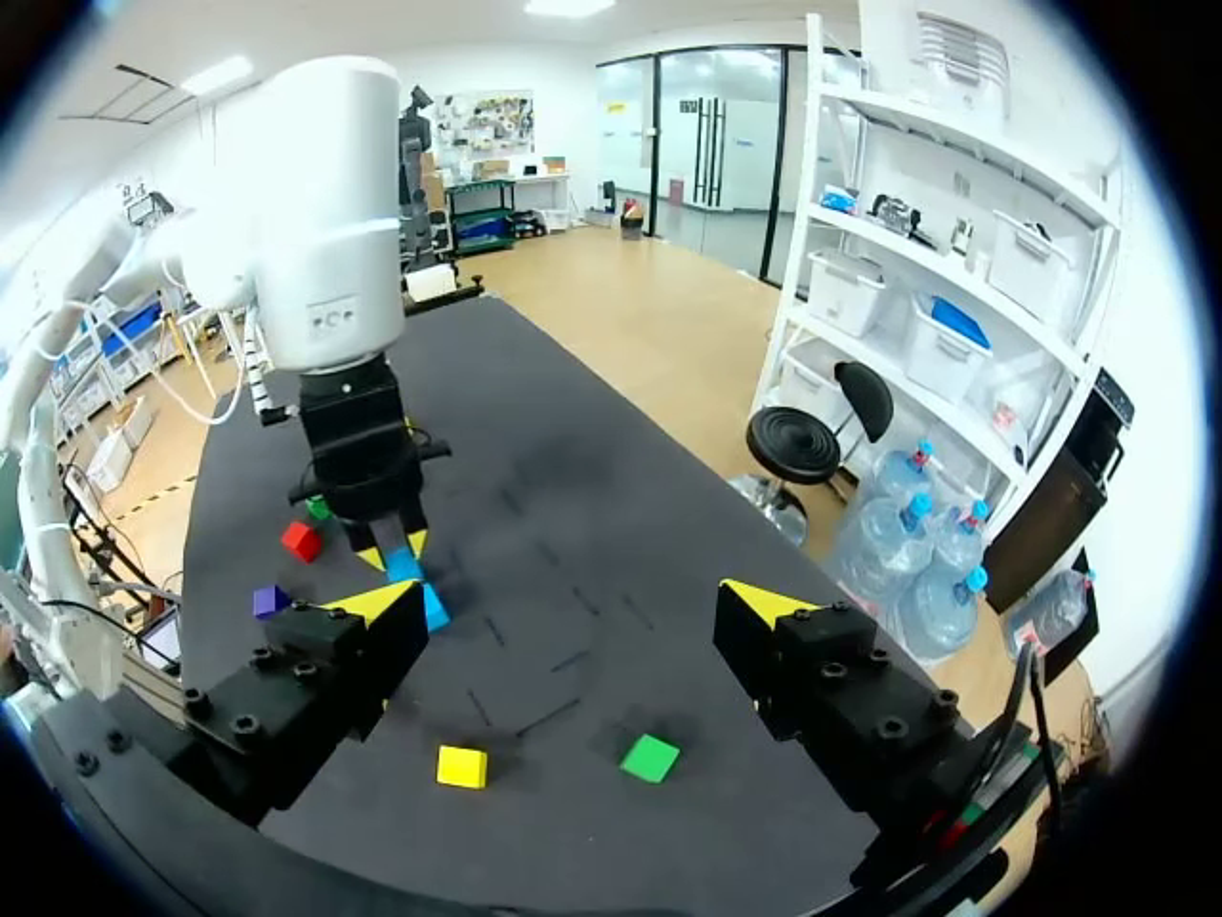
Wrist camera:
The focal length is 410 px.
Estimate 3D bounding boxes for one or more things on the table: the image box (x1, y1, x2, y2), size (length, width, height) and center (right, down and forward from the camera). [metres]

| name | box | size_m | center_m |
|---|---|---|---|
| red cube | [281, 522, 323, 564] | [0.045, 0.029, 0.030] | [-0.329, 0.099, 0.337] |

